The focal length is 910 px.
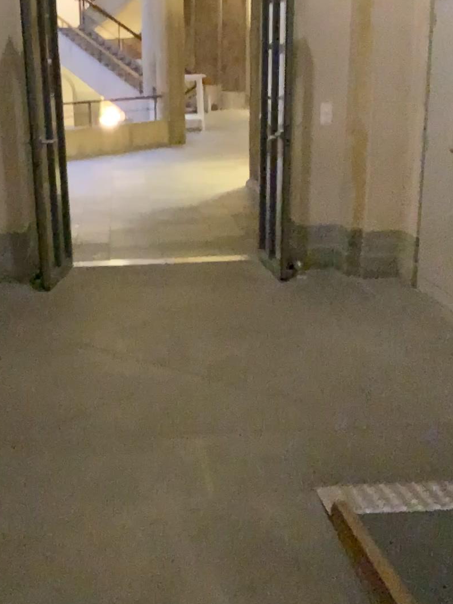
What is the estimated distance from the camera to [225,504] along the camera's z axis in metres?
3.29

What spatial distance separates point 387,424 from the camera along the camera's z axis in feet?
13.1

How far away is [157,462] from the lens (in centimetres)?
364

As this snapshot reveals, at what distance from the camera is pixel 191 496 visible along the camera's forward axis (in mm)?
3359

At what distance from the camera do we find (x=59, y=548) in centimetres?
299

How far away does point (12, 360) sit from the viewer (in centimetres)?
482

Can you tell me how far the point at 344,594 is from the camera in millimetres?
2739
